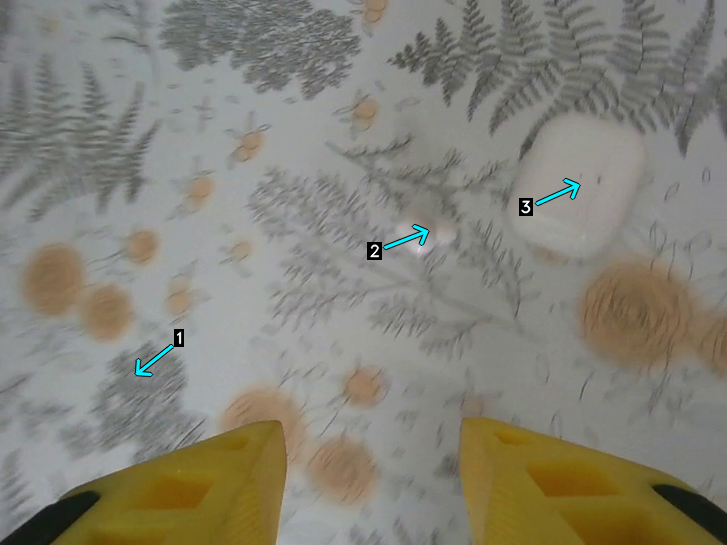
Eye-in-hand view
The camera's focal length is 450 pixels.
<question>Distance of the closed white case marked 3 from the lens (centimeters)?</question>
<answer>17.6 cm.</answer>
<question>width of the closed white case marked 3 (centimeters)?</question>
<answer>4.6 cm.</answer>
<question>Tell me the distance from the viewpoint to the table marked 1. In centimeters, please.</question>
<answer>22.4 cm.</answer>
